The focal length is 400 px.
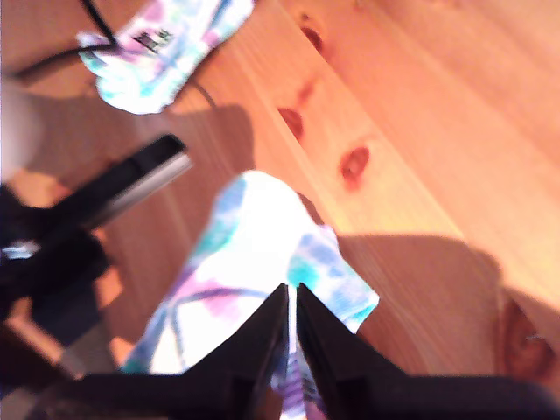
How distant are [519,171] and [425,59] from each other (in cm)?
9.5

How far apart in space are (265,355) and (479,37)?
0.254 m

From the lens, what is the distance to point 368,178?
24.1 centimetres

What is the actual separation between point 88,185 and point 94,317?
0.156ft

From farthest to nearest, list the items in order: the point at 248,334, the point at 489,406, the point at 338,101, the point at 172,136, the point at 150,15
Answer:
1. the point at 150,15
2. the point at 338,101
3. the point at 172,136
4. the point at 248,334
5. the point at 489,406

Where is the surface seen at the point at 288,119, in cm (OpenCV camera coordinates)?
(0.2, -6.3, 27.5)

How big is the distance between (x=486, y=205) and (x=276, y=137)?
0.135m

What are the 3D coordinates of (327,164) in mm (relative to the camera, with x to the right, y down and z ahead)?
(27, -29, 253)

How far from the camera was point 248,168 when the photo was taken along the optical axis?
0.270 meters

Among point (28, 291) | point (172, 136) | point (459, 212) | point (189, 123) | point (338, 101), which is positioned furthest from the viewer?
point (189, 123)

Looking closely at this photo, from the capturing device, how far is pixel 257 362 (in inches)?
3.26

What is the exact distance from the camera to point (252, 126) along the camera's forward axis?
0.282 metres

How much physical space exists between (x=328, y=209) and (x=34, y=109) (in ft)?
0.961

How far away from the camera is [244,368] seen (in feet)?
0.263

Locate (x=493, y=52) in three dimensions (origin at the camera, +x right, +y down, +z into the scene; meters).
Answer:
(0.128, -0.097, 0.247)

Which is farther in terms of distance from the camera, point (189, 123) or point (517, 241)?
point (189, 123)

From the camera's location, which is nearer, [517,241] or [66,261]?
[66,261]

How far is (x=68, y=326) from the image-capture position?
0.448 ft

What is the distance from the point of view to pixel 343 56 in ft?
0.920

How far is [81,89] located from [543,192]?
357 mm

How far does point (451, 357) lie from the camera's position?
193 mm

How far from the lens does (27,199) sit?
1.055ft

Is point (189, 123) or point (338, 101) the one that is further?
point (189, 123)
